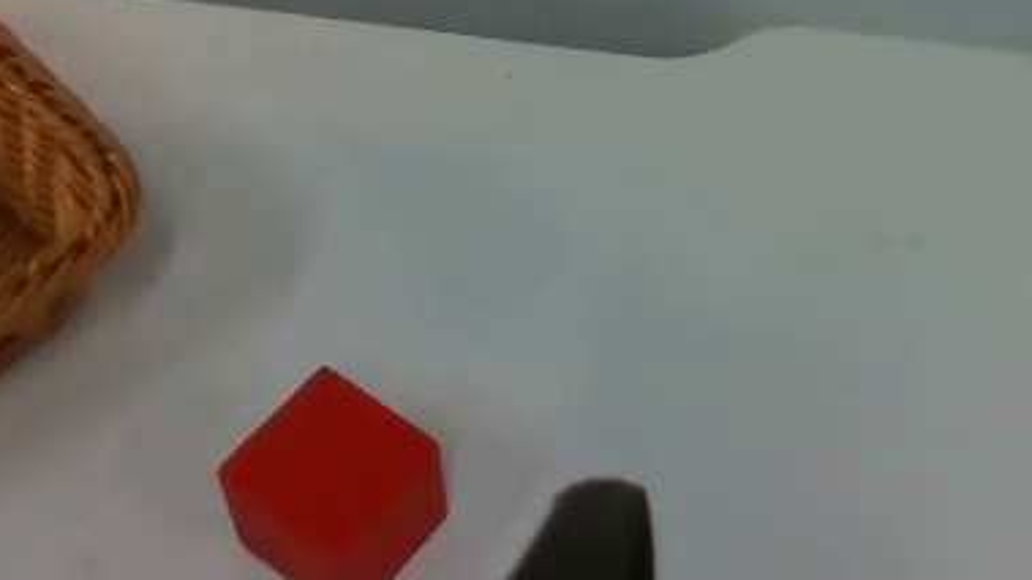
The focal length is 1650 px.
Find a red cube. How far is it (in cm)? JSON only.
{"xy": [336, 491], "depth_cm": 50.8}
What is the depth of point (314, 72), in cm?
69.2
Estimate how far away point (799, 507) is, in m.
0.567
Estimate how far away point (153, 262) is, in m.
0.622
